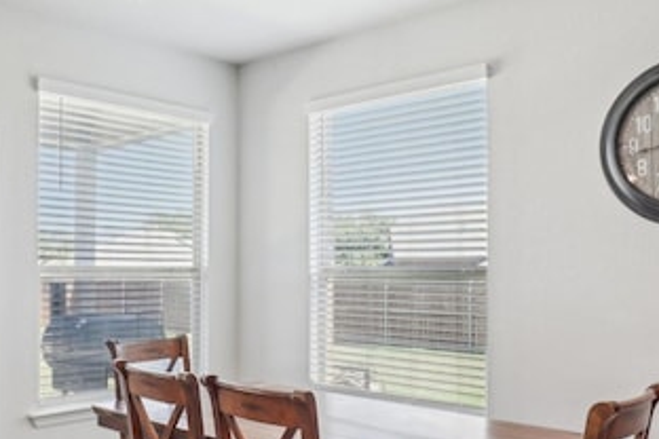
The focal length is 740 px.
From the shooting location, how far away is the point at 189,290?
14.8ft

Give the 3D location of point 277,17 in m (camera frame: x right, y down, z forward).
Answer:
(-0.28, -1.06, 3.98)

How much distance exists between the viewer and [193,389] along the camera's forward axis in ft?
7.26

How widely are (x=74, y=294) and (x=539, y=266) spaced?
2399 millimetres

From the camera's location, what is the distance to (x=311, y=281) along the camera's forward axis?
14.4 feet

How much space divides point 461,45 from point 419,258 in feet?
3.55

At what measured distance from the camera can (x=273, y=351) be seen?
177 inches

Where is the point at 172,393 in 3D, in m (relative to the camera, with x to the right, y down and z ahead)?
(-0.51, 0.56, 2.31)

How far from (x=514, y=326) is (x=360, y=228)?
1.06 meters

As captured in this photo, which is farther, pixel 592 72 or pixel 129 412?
pixel 592 72

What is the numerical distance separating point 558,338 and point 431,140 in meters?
1.19

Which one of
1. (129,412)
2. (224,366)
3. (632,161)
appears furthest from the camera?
(224,366)

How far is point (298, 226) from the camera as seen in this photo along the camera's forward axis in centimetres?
444

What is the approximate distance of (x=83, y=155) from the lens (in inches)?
157

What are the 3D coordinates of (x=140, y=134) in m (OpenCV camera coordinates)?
(-1.11, -0.50, 4.29)

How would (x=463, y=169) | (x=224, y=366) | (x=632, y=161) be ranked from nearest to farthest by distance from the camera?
(x=632, y=161) → (x=463, y=169) → (x=224, y=366)

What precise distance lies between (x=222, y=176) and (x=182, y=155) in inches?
12.0

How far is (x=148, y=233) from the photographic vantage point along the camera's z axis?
4299 mm

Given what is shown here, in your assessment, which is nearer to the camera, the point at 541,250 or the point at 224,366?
the point at 541,250

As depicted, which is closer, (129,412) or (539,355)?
(129,412)

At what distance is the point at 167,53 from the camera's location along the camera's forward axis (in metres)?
4.42

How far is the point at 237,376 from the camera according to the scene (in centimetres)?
469

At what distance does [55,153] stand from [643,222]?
9.34ft
